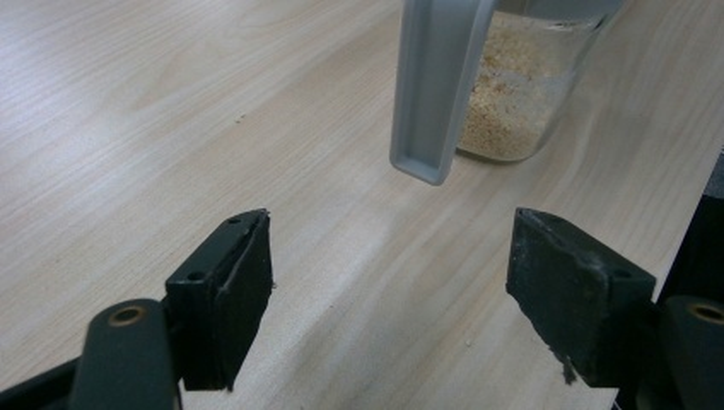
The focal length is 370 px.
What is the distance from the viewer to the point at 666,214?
153mm

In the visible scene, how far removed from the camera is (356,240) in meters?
0.150

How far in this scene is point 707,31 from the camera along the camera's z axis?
0.225 meters

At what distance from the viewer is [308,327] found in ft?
0.428

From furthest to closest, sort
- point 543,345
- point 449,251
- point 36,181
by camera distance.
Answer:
point 36,181, point 449,251, point 543,345

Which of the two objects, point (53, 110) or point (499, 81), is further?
point (53, 110)

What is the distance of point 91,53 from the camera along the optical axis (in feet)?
0.751

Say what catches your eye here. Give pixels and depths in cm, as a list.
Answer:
- jar [513, 94]: 13.8 cm

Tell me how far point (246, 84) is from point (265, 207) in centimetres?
8.7

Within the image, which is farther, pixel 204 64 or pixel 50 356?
pixel 204 64

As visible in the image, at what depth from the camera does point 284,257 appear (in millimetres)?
146

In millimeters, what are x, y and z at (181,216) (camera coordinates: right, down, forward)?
(-77, 5, 158)

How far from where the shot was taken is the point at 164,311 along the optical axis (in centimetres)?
6.7

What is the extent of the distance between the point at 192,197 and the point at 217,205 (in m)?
0.014

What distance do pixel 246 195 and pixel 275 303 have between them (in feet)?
0.172

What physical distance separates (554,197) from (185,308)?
149 millimetres

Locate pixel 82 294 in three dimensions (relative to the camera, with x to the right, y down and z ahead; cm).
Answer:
(-10.6, 3.4, 13.9)

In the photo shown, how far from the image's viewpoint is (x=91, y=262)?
14.6cm
